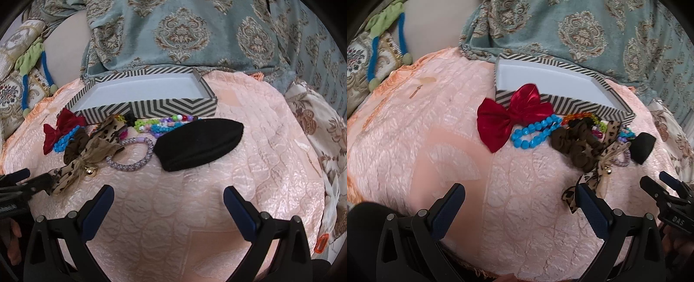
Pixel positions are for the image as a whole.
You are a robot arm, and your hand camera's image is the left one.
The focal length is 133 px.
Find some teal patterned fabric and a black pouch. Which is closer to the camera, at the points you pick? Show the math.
Teal patterned fabric: pixel (184, 35), depth ≈ 35.3 cm
Black pouch: pixel (199, 144), depth ≈ 14.1 cm
Comparison: 14.1 < 35.3
Closer: black pouch
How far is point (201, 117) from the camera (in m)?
0.224
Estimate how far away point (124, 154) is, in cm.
17.0
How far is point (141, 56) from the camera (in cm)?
42.1
